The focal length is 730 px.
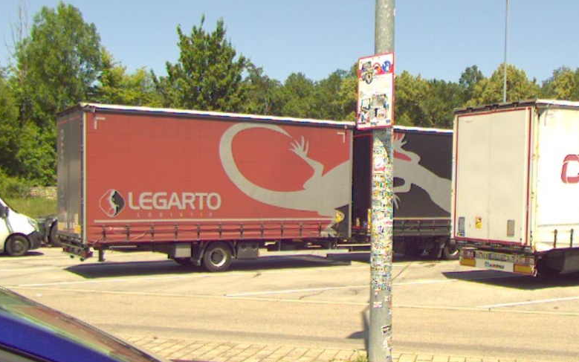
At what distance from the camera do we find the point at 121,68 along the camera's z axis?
46.1 meters

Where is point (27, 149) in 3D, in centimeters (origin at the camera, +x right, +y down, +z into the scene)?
(-1457, -162, 4072)

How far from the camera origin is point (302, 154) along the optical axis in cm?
2042

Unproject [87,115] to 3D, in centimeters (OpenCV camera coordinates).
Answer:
(-478, -147, 1737)

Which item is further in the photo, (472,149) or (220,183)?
(220,183)

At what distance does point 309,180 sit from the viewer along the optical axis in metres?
20.5

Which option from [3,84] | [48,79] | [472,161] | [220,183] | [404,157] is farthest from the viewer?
[3,84]

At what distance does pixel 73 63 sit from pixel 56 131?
2331cm

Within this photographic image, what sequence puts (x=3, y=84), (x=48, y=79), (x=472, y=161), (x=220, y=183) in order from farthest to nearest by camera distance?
(x=3, y=84)
(x=48, y=79)
(x=220, y=183)
(x=472, y=161)

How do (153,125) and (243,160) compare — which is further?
(243,160)

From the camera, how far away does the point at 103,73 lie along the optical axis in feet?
140

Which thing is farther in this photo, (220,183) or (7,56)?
(7,56)

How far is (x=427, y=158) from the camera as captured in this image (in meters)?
22.7

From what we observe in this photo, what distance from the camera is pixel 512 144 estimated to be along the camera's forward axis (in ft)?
53.3

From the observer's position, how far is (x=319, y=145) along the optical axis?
20.7 meters

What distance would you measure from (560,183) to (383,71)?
36.9 ft

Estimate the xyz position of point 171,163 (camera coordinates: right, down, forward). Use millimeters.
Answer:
(-2975, -398, 18394)

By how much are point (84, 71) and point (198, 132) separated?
24934 millimetres

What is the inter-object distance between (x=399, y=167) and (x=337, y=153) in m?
2.29

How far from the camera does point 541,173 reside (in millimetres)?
16076

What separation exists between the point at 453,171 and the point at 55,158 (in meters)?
10.3

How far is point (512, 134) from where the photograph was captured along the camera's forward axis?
16.2m

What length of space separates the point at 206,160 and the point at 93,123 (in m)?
3.08
